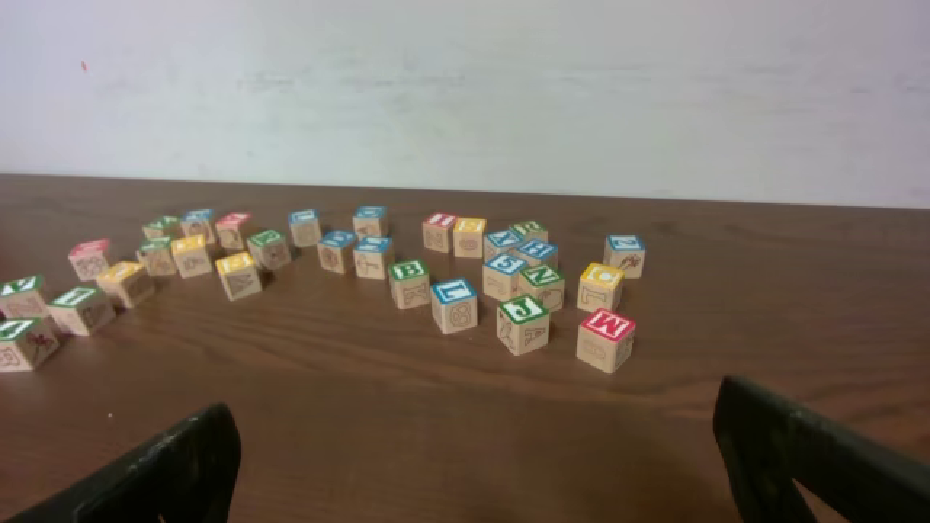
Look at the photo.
Which side edge of the image is the wooden block at (605, 331) close to, right or left? Right.
If the robot kept only the right half of the image, would the wooden block at (605, 331) still be visible? Yes.
